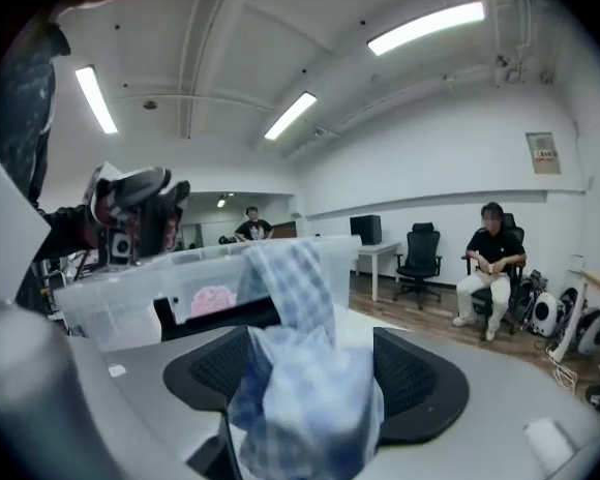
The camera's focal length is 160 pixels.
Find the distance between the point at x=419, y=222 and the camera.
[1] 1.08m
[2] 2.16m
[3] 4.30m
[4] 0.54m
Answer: [2] 2.16m
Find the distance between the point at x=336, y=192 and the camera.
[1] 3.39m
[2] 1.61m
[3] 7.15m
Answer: [1] 3.39m
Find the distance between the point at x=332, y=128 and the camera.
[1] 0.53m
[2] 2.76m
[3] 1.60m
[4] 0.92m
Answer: [2] 2.76m
